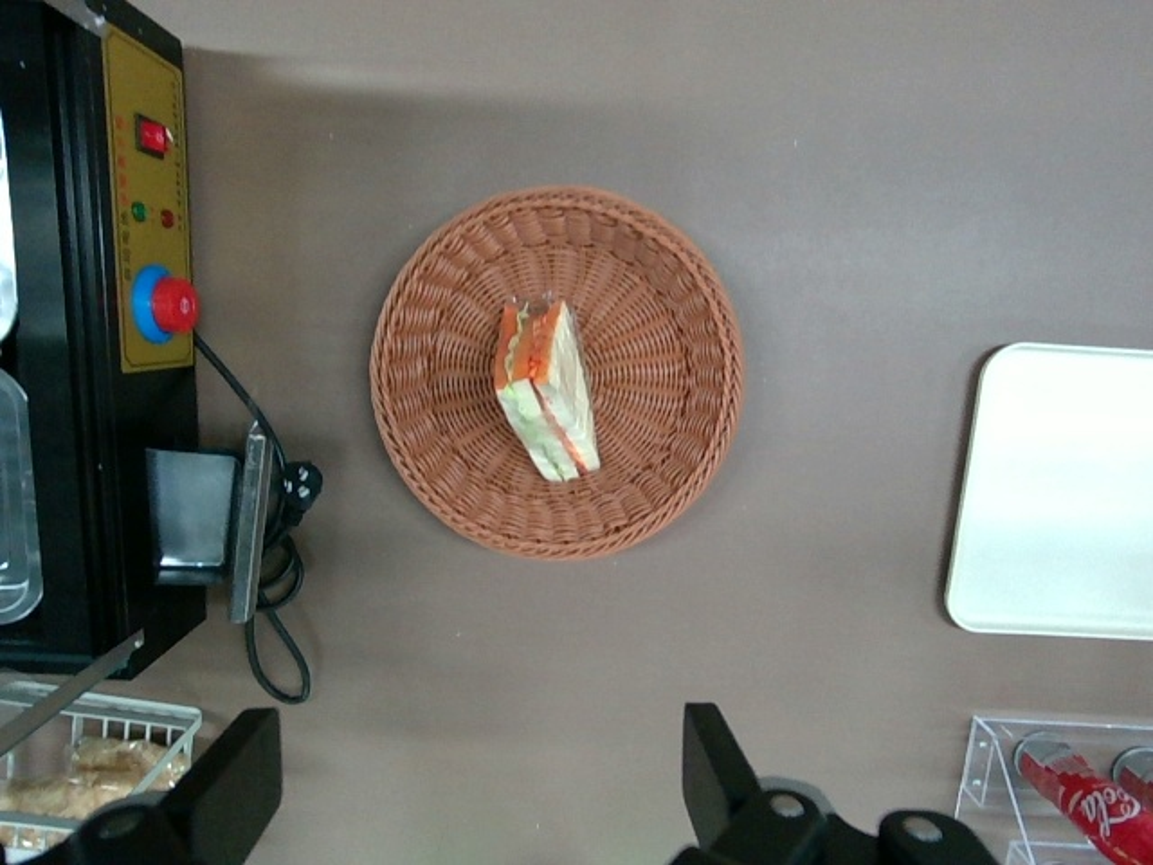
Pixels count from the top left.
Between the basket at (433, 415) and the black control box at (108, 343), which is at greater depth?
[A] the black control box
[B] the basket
[B] the basket

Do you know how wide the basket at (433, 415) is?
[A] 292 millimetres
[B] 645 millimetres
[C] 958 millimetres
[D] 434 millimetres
[A] 292 millimetres

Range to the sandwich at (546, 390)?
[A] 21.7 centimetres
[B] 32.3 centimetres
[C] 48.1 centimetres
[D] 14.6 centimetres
[C] 48.1 centimetres

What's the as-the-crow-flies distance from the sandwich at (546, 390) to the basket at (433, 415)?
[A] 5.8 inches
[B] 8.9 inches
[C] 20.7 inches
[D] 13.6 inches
[A] 5.8 inches

